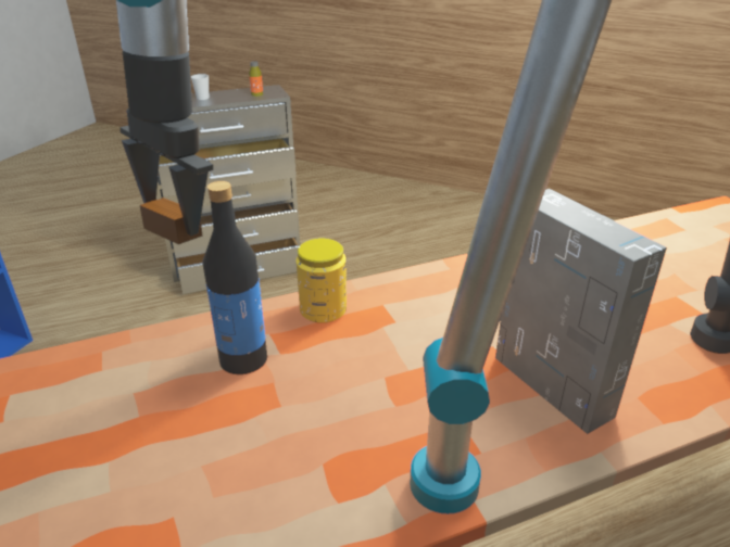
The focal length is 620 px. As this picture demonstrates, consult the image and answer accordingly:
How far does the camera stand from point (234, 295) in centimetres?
88.4

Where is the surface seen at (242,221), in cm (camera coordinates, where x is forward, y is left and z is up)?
(256.8, 50.4, 21.2)

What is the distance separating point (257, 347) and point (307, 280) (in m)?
0.143

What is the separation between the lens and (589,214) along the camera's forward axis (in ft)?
2.625

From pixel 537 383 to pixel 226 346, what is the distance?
466 mm

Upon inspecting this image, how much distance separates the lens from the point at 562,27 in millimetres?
466

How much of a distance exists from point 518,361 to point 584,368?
0.437 feet

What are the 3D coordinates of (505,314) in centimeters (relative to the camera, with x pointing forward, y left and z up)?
(93.6, -21.2, -6.2)

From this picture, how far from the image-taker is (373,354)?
1003 millimetres

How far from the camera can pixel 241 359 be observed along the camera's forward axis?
37.30 inches

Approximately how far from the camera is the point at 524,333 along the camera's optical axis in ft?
2.990

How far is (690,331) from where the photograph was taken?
103.9 centimetres

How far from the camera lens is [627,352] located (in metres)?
0.803

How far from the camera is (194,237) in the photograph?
574 mm

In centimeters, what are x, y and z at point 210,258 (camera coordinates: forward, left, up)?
(86.6, 21.5, 2.0)

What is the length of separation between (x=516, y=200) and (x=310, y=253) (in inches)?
20.88

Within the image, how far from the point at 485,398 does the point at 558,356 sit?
25.1 cm

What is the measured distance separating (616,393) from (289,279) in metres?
1.988
